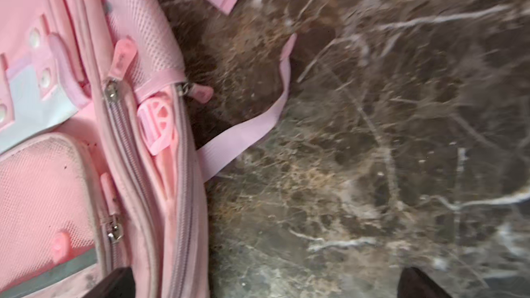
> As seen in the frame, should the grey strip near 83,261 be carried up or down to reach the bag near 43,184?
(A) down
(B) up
B
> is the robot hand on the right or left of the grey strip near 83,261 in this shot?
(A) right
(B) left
A
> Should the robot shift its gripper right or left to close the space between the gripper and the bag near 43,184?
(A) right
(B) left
B
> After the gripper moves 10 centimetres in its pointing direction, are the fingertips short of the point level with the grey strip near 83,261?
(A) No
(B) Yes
A
